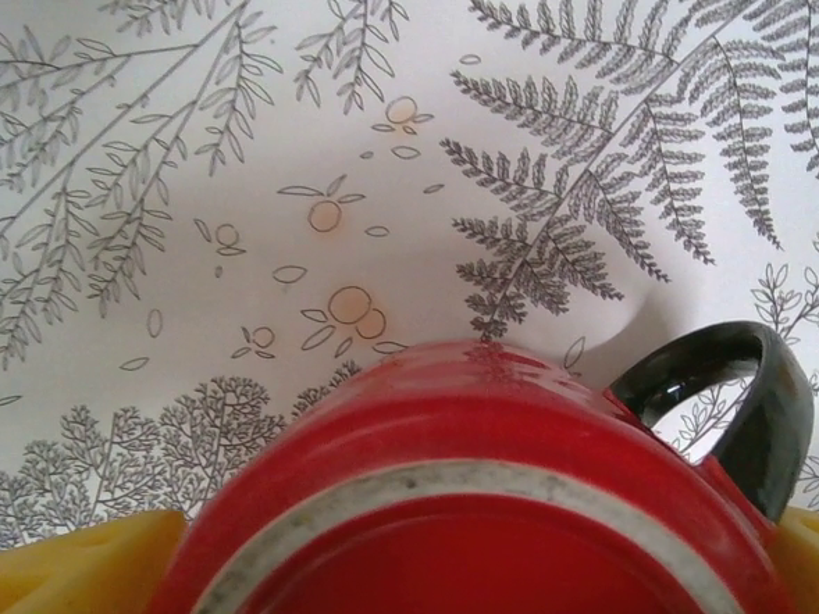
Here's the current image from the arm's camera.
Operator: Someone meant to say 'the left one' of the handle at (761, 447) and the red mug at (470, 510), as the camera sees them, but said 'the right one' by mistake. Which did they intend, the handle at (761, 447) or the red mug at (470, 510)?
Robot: the red mug
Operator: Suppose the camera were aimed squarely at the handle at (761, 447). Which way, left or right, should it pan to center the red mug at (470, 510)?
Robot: left
